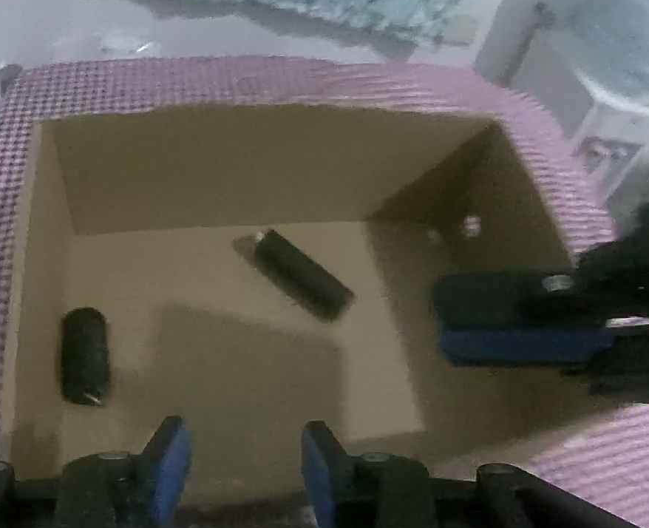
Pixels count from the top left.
So which is further, the bottle @ x=637, y=1 or the point at x=367, y=392?
[a] the bottle @ x=637, y=1
[b] the point at x=367, y=392
a
The point at x=537, y=112 vs the point at x=71, y=333: is the first one nearer the camera?
[a] Yes
[b] No
b
Distance of the point at x=528, y=415 from the lens?
[a] 0.333 m
[b] 0.192 m
a
Estimate depth: the point at x=533, y=249.
[a] 0.334 m
[b] 0.095 m
[c] 0.051 m
[d] 0.178 m
a
Distance from camera to the point at x=301, y=126 minus distance to the point at x=583, y=332: what is it?
[a] 0.353 m
[b] 0.179 m
[c] 0.698 m
b
Q: distance between the point at x=367, y=392 and the bottle @ x=637, y=1?
[a] 0.917 m
[b] 1.909 m
a
